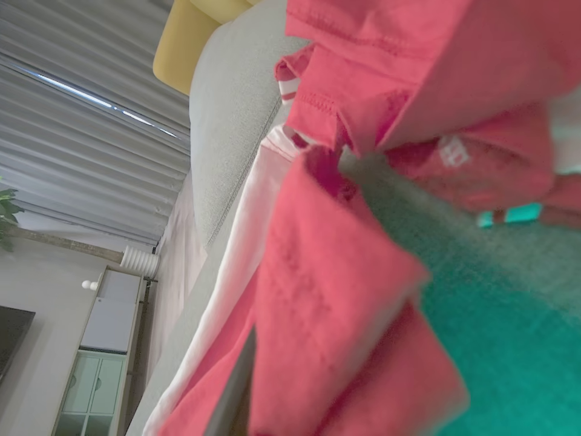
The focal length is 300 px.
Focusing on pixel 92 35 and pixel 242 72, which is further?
pixel 92 35

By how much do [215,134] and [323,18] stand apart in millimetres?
526

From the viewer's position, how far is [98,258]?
323.4cm

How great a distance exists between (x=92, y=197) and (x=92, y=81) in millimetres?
1252

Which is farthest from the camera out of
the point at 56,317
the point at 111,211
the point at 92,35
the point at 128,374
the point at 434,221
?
the point at 111,211

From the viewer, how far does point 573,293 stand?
0.065 m

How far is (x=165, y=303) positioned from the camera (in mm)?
2363

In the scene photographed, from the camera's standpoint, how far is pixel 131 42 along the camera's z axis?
294.9 cm

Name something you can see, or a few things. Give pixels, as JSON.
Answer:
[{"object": "red garment", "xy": [333, 291]}]

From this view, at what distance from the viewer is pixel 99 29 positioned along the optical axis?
284.5 centimetres

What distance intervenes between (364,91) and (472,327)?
0.085 m

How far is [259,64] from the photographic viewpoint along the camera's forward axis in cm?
52.1

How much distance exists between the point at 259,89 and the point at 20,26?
3.537m

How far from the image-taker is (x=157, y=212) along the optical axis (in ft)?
12.319

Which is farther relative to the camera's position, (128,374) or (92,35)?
(92,35)

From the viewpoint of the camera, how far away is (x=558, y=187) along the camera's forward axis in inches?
2.52

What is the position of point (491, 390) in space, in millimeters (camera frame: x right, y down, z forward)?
(52, 44, 70)

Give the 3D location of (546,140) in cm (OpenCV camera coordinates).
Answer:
(5.4, -1.6, 6.1)
